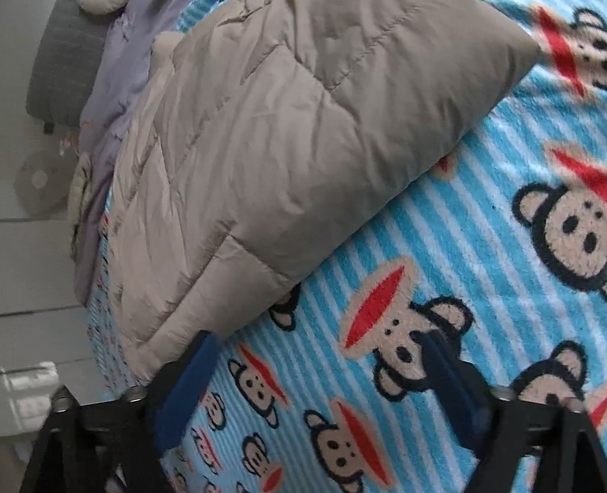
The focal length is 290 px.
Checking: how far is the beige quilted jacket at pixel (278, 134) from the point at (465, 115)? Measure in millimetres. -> 87 mm
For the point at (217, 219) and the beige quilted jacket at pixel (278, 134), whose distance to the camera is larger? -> the point at (217, 219)
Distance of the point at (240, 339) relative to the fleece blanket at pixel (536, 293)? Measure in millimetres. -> 237 mm
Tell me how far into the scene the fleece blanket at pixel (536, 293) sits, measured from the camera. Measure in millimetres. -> 102 mm
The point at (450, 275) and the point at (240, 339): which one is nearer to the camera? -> the point at (450, 275)
